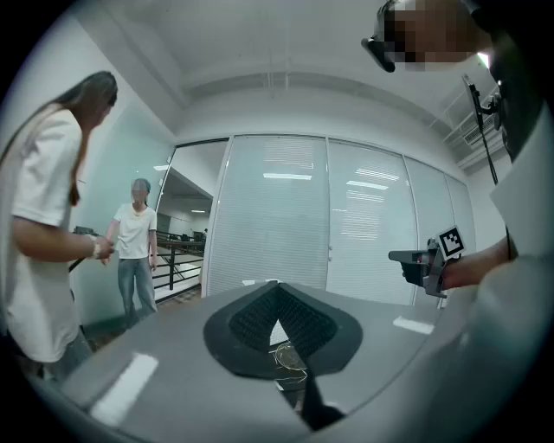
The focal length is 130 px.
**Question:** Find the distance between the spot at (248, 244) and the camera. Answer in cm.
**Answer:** I'd estimate 117.2 centimetres.

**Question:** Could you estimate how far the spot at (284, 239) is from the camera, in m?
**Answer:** About 1.163 metres from the camera.

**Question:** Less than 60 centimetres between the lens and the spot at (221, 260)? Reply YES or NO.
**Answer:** NO

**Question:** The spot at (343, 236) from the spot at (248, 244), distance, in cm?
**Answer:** Best guess: 88.3 centimetres.

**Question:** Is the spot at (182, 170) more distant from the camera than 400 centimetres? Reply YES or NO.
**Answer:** NO

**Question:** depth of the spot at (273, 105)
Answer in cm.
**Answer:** 150.3 centimetres, roughly.

